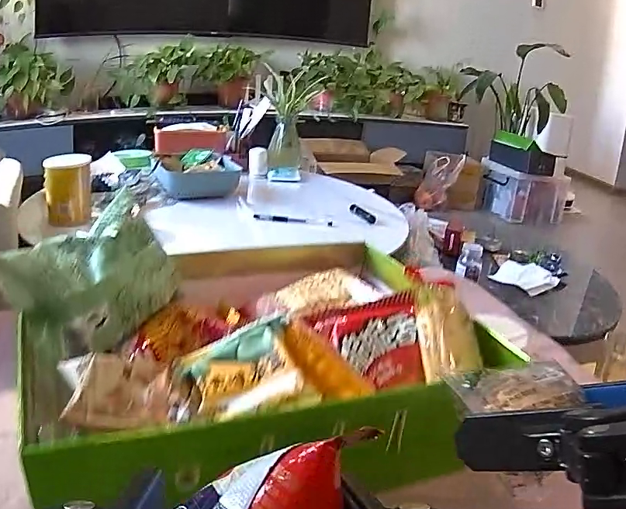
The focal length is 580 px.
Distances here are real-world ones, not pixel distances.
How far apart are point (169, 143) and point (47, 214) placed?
0.394 metres

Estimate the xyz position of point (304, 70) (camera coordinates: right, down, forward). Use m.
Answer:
(-0.024, -0.900, 2.738)

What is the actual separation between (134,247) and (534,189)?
9.138 feet

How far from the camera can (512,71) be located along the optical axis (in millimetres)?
3342

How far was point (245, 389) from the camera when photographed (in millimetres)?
276

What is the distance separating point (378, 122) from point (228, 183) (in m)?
1.796

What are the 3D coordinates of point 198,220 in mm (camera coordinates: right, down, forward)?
(-205, -63, 1036)

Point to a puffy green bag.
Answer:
(87, 285)

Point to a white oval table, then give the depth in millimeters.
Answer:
(281,223), 1061 millimeters

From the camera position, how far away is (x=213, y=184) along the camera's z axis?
115.7 centimetres

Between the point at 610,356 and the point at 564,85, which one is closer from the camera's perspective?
the point at 610,356

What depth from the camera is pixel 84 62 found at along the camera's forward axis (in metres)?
2.349

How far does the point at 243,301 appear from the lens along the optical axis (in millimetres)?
439

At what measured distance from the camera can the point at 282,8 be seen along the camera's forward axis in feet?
8.624

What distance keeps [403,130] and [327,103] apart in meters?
0.409

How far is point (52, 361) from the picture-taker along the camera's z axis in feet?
0.992

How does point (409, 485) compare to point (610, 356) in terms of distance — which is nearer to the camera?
point (409, 485)

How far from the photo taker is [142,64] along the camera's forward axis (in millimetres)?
2365

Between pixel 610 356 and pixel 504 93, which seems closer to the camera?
pixel 610 356

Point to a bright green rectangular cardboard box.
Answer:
[118,472]
